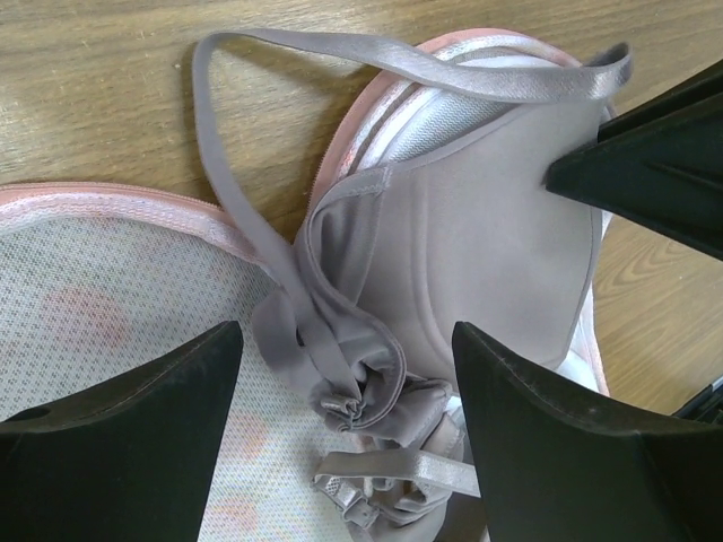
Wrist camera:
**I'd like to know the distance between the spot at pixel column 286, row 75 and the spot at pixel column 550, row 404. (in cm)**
roughly 14.2 cm

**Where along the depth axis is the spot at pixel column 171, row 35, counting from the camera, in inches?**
Roughly 5.5 in from the viewpoint.

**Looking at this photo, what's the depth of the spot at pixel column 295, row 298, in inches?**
Depth: 6.3 in.

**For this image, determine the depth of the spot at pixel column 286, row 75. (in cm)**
The spot at pixel column 286, row 75 sits about 16.1 cm away.

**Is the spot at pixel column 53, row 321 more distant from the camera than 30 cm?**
No.

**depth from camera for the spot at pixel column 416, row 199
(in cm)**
Maybe 16.2 cm.

